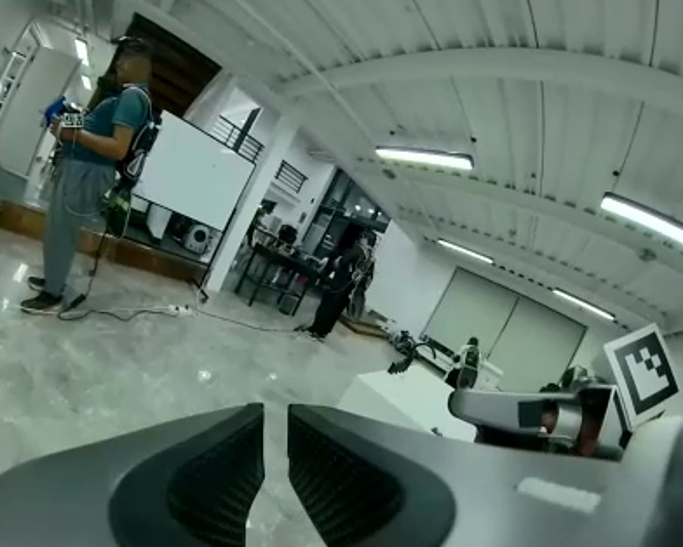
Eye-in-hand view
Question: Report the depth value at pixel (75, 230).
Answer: 100 cm

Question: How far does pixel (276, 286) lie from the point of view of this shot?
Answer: 403 cm

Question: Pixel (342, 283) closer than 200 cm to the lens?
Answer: nope

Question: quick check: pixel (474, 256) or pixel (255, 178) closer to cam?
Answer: pixel (255, 178)

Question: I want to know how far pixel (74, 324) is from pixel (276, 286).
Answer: 302 cm

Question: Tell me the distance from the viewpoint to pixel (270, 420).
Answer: 151 cm

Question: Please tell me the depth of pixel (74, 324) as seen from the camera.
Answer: 108 cm

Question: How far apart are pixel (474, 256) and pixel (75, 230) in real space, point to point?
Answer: 629 cm

